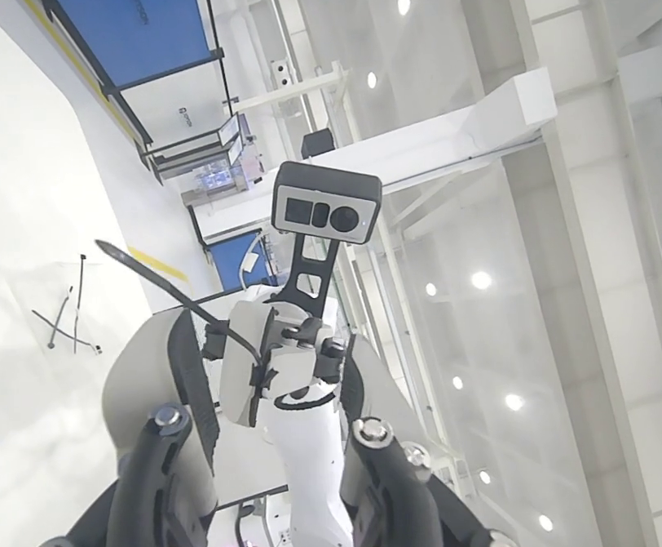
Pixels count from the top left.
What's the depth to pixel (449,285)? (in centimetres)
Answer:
Approx. 475.1 centimetres.
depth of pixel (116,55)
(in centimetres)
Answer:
Approx. 247.2 centimetres.
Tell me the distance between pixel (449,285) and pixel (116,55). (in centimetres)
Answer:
Approx. 394.4 centimetres.
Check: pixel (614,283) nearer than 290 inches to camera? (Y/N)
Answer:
Y.
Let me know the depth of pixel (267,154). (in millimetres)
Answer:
Approx. 5035 millimetres.
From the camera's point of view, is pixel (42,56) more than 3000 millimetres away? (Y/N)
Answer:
N.
